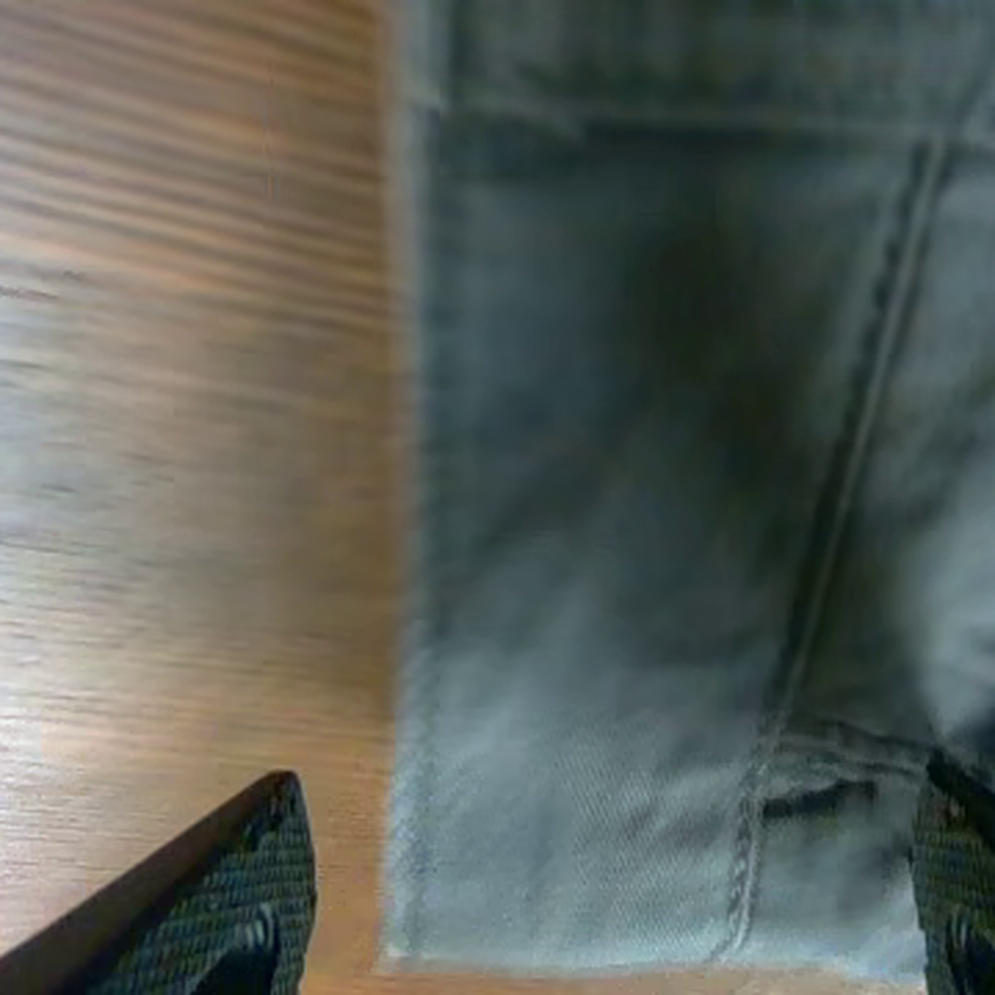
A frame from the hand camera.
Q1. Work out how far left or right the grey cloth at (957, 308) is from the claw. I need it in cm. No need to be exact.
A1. 3 centimetres to the right.

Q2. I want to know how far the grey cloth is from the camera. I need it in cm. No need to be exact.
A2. Roughly 8 centimetres.

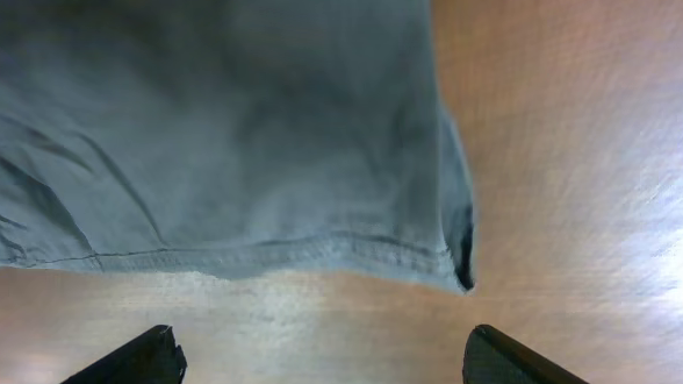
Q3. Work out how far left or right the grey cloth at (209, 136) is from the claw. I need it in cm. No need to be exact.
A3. 5 centimetres to the left.

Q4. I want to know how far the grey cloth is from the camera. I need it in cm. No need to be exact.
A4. Roughly 18 centimetres.

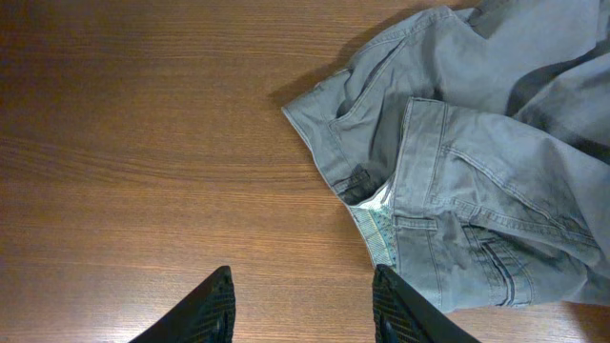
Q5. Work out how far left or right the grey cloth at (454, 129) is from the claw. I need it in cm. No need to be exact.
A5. 15 centimetres to the right.

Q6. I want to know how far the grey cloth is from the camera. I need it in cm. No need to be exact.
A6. Roughly 31 centimetres.

